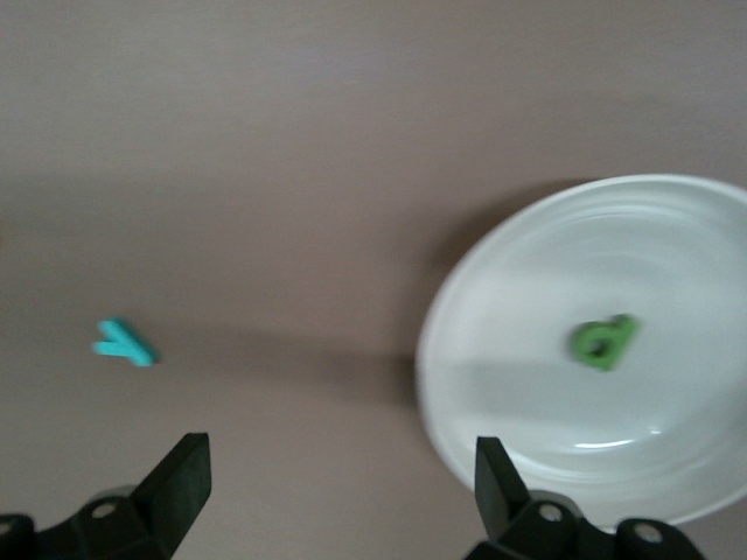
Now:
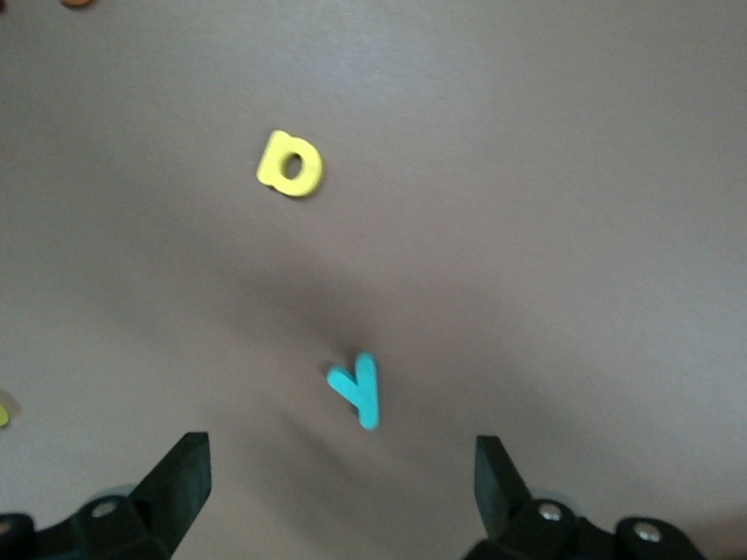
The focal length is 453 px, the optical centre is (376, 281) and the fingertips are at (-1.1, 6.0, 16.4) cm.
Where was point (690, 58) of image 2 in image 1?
out of view
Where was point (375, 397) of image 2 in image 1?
[135, 343]
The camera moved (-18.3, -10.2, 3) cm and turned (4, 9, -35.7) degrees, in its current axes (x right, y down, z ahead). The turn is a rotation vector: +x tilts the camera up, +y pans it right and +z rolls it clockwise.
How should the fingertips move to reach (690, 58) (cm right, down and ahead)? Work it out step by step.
In image 1: out of view, so can't triangulate
Estimated depth ≈ 18.4 cm
Right of the camera ≈ 12.9 cm
Down from the camera ≈ -9.2 cm
Offset = (right, down, depth) - fingertips = (12.9, -9.2, 18.4) - (-1.1, 6.0, 16.4) = (14.0, -15.2, 2.0) cm
Would the fingertips close on that exact spot? no
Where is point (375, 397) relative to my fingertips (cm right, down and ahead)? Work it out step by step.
In image 1: (135, 343)
Lens distortion: small
Corrected for the turn = (135, 343) rotated by (-4, -9, 35.7) degrees = (39, 189)
Shift in x = 39 - 375 = -336 px
Pixels from centre = 39 - 376 = -337 px
Depth = (focal length · move right - pixels from centre · move ahead) / shift = (453 · (-18.3) - (-337) · 3) / (-336) = (-8289.9 - (-1011)) / (-336) = -7278.9 / (-336) = 21.7 cm
Right of the camera = (x - centre x) · depth / focal length = (375 - 376) · 21.7 / 453 = 0.0 cm
Down from the camera = (y - centre y) · depth / focal length = (397 - 281) · 21.7 / 453 = 5.6 cm
Offset = (right, down, depth) - fingertips = (0.0, 5.6, 21.7) - (-1.1, 6.0, 16.4) = (1.1, -0.4, 5.3) cm
Would the fingertips close on that exact spot? no
